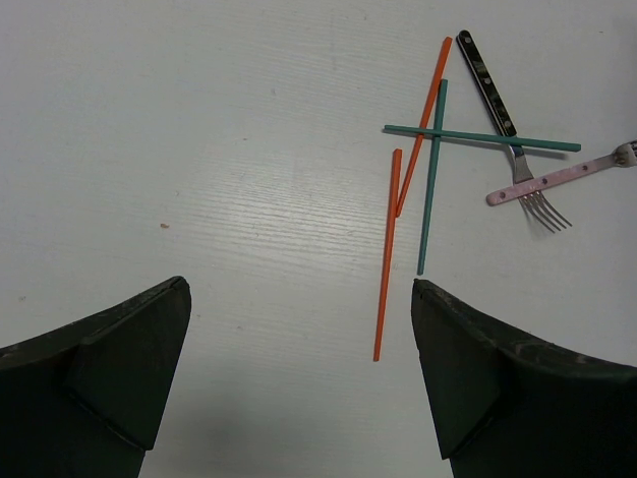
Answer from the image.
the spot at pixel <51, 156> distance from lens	32.4 cm
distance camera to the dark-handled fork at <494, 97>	38.0 cm
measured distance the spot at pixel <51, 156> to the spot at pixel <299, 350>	26.0 cm
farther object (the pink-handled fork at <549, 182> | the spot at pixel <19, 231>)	the pink-handled fork at <549, 182>
